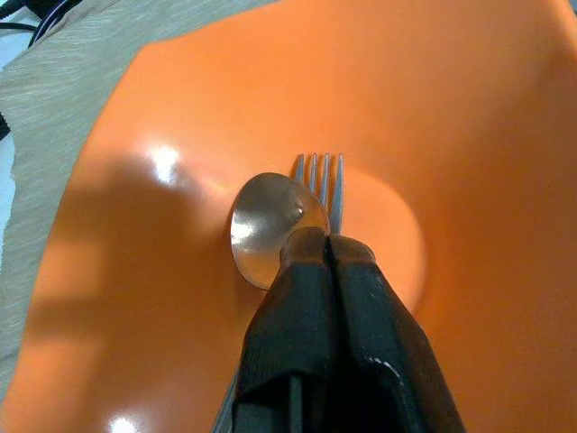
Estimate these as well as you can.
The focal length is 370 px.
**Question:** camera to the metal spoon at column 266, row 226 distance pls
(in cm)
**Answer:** ~15.7 cm

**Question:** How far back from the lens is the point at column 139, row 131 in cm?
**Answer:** ~15.3 cm

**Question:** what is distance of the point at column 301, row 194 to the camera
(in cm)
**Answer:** ~15.4 cm

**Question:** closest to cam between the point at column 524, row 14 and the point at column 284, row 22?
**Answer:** The point at column 524, row 14

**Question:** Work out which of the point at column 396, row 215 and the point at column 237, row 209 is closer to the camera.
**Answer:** The point at column 396, row 215

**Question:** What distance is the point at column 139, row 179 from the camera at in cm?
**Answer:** ~15.3 cm

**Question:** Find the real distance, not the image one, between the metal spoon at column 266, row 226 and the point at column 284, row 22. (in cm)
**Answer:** ~8.3 cm

